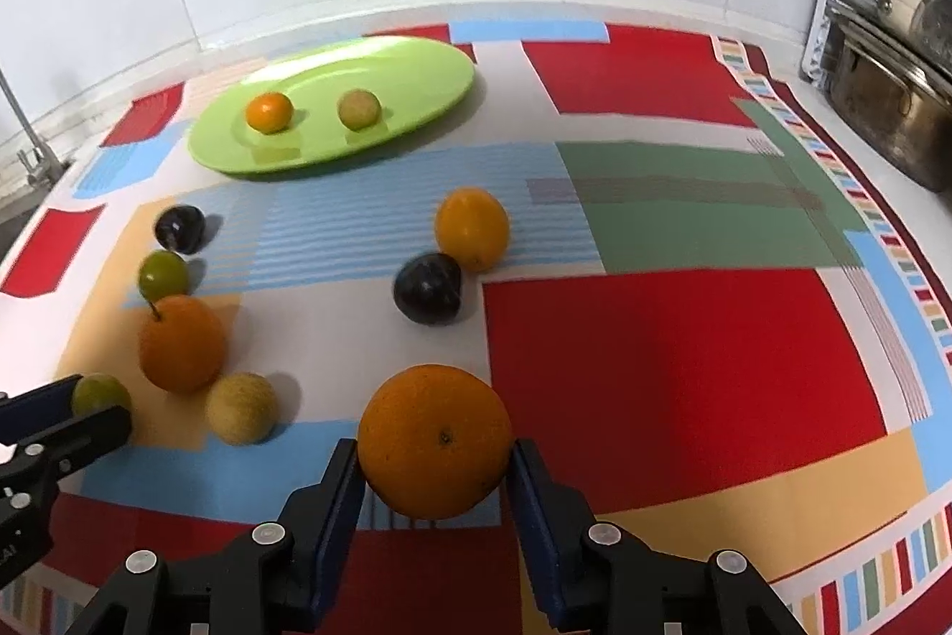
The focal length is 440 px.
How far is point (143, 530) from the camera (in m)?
0.132
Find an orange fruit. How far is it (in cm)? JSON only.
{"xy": [434, 434], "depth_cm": 9.7}
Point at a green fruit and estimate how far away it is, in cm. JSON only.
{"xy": [163, 276], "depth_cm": 18.5}
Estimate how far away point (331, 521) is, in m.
0.082
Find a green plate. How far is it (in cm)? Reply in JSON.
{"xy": [418, 78], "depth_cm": 29.1}
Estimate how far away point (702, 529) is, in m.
0.116
